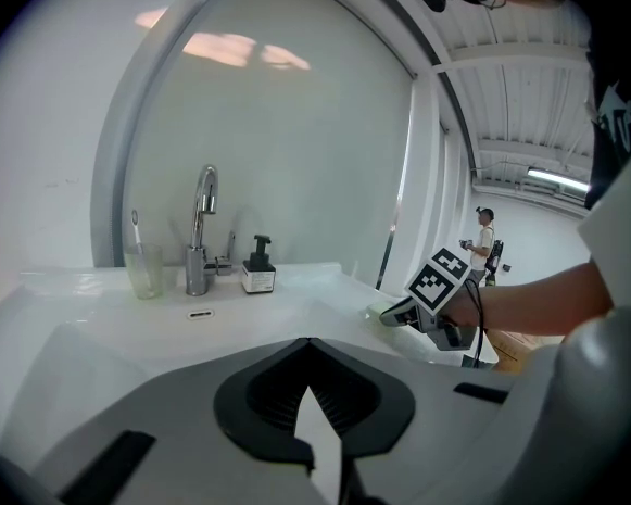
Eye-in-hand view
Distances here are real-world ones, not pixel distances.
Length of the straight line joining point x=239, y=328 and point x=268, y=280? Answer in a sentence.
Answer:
The vector from point x=239, y=328 to point x=268, y=280 has a length of 13.3 centimeters.
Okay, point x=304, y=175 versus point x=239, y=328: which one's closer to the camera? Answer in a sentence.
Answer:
Checking point x=304, y=175 against point x=239, y=328, the one with less depth is point x=239, y=328.
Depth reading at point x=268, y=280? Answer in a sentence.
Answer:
The camera is separated from point x=268, y=280 by 38.3 centimeters.
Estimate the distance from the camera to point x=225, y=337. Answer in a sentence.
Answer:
Seen from the camera, point x=225, y=337 lies at a depth of 31.1 centimeters.
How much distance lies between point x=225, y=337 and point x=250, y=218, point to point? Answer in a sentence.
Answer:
Between point x=225, y=337 and point x=250, y=218, the distance is 39.0 centimeters.
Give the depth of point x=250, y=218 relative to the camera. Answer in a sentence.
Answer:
Along the camera's viewing axis, point x=250, y=218 is 54.5 centimeters out.
